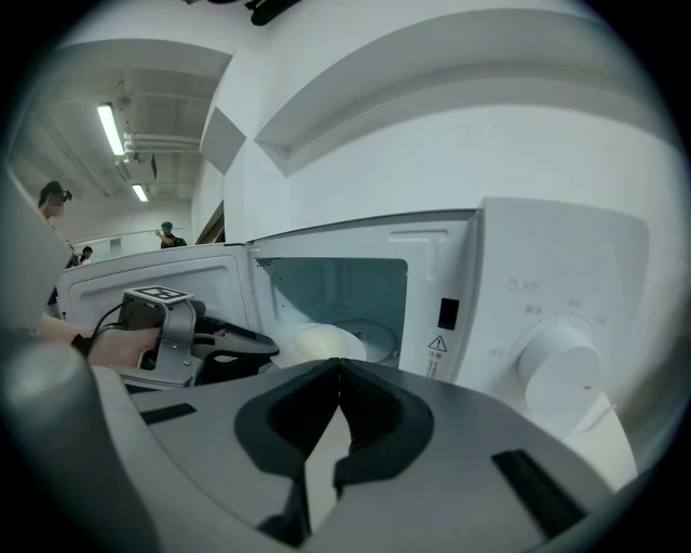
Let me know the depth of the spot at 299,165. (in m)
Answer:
0.591 meters
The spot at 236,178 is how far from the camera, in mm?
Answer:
584 millimeters
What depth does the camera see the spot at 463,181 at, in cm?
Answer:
28.2 centimeters
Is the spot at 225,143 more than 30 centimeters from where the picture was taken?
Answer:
Yes
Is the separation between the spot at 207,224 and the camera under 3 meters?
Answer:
Yes
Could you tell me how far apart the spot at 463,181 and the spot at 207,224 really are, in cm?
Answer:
243.4 centimeters
